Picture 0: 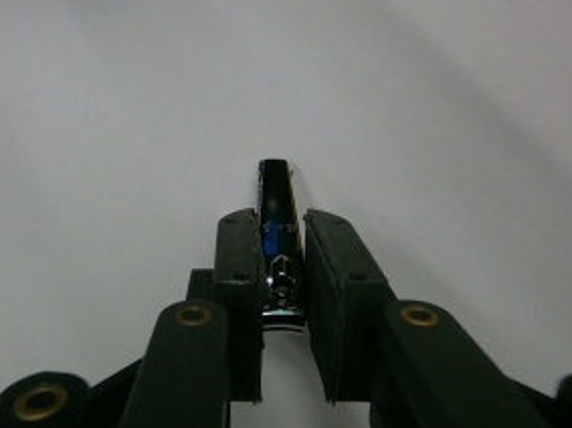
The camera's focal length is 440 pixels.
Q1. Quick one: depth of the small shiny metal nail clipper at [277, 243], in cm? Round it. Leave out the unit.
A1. 9

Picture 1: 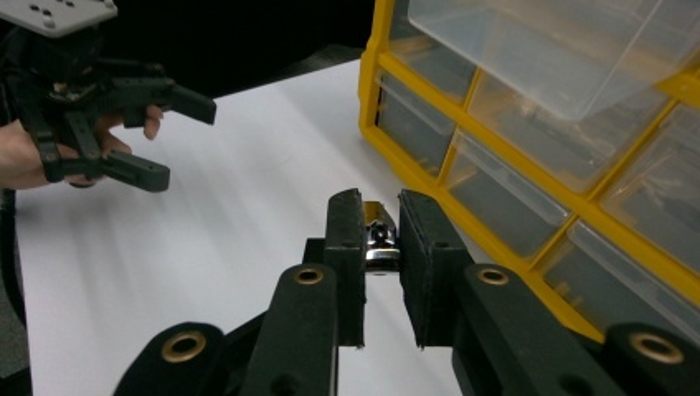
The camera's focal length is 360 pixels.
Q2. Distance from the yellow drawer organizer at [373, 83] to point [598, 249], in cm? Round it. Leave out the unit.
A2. 27

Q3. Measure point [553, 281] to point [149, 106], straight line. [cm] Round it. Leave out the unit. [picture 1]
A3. 39

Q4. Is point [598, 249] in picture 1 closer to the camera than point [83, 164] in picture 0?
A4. no

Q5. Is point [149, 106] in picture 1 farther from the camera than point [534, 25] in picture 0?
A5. yes

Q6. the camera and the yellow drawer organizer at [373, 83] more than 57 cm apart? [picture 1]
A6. no

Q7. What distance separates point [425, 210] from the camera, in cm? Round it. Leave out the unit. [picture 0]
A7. 13

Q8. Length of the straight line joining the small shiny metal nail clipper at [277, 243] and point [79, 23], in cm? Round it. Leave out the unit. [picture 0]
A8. 14

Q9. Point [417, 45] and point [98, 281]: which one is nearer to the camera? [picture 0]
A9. point [98, 281]

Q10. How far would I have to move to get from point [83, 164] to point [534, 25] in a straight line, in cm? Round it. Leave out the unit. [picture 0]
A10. 16

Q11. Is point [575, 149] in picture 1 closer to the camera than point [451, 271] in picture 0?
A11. no

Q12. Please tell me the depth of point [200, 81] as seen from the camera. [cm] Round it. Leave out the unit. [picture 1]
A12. 147

